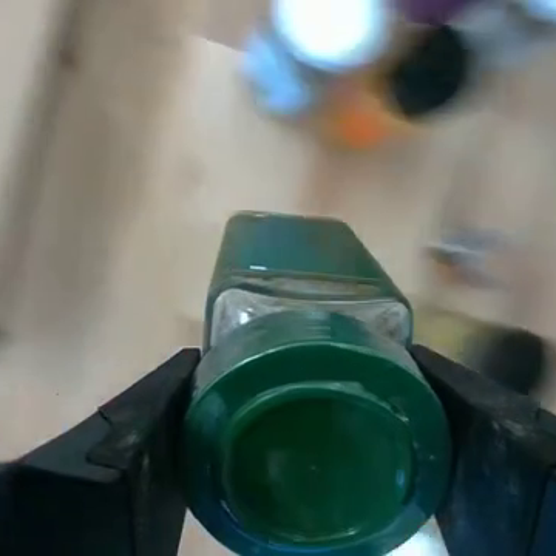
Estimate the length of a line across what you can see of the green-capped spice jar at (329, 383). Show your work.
Real size ≈ 3.6 cm
Edges: (193, 383), (428, 383)
Size in pixels = 428 − 193 = 235 px
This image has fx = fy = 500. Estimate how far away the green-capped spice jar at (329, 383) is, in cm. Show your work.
Distance = focal length × real size / size in pixels = 500 × 3.6 / 235 = 7.7 cm
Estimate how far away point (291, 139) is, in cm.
33.9
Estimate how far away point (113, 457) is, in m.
0.06
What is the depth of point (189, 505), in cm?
7.5
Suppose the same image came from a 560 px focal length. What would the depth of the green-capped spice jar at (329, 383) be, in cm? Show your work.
Distance = focal length × real size / size in pixels = 560 × 3.6 / 235 = 8.6 cm
